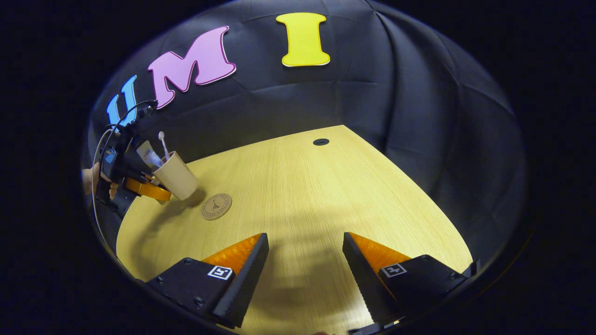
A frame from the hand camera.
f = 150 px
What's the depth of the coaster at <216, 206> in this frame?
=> 30.2 centimeters from the camera.
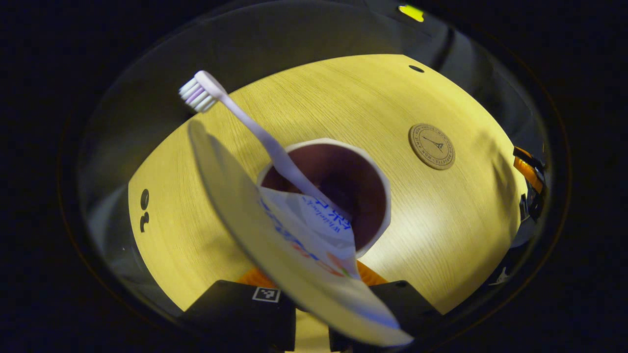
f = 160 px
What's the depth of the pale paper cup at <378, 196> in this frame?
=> 8.9 centimeters from the camera.
